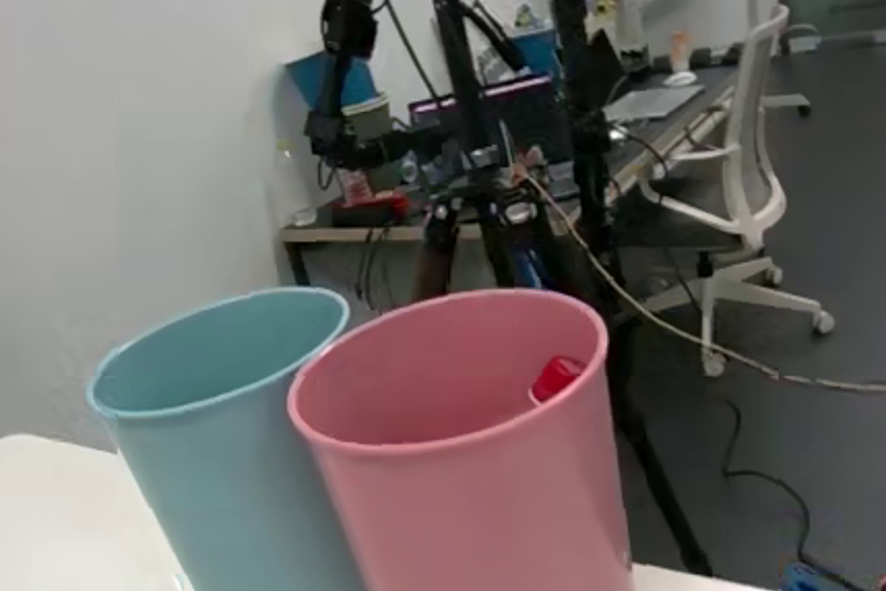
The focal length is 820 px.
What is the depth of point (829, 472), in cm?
187.8
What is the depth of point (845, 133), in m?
4.148
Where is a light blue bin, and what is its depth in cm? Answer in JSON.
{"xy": [246, 488], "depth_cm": 45.9}
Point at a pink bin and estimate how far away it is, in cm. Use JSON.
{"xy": [484, 544], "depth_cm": 36.9}
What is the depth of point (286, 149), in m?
2.023
